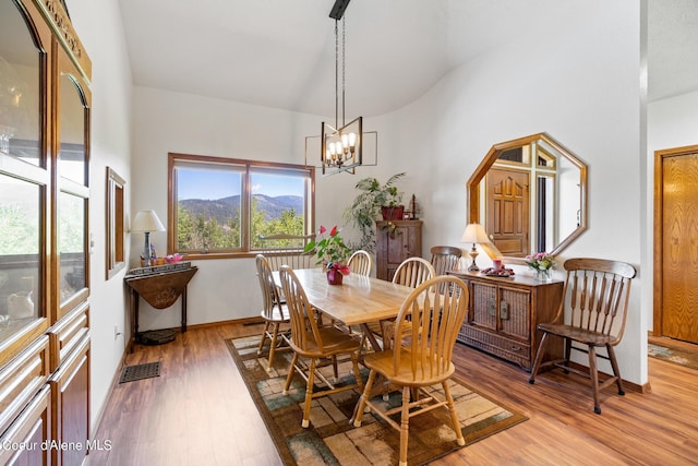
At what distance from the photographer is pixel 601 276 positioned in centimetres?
278

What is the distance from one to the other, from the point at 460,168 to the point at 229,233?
313cm

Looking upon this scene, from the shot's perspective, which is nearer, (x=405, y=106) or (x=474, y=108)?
(x=474, y=108)

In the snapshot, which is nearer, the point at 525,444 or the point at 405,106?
the point at 525,444

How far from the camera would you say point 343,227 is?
510 centimetres

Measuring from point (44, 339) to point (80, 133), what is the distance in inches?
40.6

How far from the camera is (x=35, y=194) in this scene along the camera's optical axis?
3.69 feet

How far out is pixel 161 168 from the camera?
398 centimetres

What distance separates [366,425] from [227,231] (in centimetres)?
317

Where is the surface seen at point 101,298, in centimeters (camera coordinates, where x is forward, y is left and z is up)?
(221, 166, -44)

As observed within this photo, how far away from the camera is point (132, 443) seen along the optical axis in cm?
193

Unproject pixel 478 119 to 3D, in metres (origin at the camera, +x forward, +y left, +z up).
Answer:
(3.85, -1.51, 1.33)

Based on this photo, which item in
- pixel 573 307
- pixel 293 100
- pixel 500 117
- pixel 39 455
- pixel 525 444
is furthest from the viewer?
pixel 293 100

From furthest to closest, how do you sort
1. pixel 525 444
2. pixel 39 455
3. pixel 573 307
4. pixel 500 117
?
pixel 500 117 > pixel 573 307 > pixel 525 444 > pixel 39 455

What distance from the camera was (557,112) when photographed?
308 centimetres

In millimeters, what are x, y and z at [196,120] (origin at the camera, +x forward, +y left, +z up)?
(4152, 1919, 1417)

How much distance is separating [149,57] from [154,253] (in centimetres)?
210

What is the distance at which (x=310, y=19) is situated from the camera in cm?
322

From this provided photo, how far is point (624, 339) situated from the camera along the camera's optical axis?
8.68ft

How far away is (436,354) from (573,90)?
2700 millimetres

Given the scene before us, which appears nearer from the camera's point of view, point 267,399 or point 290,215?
point 267,399

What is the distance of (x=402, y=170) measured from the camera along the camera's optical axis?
5.08 m

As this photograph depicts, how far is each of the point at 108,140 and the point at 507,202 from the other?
151 inches
